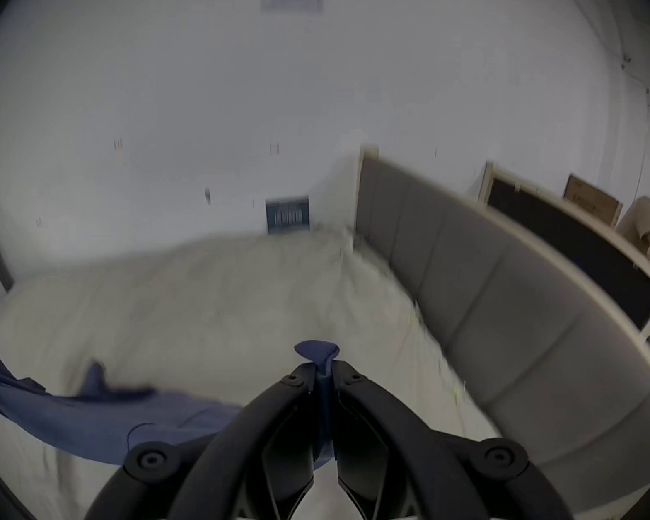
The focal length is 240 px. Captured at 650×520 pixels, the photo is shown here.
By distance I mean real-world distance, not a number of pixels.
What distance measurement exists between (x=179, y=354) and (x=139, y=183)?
678mm

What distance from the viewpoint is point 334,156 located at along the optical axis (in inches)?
34.00

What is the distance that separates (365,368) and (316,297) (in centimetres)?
23.2

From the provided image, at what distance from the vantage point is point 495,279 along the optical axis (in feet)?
1.020

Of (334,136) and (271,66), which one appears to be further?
(334,136)

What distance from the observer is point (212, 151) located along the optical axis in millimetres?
727

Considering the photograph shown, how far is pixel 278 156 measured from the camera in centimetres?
80.7

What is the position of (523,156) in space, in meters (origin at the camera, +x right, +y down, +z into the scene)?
(1.312, -0.689, 1.090)

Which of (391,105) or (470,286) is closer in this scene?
(470,286)

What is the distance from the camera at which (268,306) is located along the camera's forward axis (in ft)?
1.896

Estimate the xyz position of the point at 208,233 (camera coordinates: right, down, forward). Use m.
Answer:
(-0.479, -0.111, 0.892)

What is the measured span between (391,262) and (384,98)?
0.648 meters

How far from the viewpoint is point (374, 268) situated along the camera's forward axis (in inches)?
26.41

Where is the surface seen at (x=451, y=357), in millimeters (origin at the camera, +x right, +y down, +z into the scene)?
(265, 204, 421)

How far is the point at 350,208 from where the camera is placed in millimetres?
1014

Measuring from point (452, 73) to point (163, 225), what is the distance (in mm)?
1411

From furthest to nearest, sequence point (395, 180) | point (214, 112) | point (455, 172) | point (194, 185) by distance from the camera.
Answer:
1. point (455, 172)
2. point (194, 185)
3. point (214, 112)
4. point (395, 180)

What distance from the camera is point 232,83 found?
2.003 ft

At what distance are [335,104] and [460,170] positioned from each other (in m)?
0.738

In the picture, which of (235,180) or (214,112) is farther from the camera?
(235,180)

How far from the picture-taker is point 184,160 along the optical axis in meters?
0.711

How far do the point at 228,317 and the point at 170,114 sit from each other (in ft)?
2.337

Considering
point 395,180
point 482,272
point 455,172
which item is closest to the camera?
point 482,272
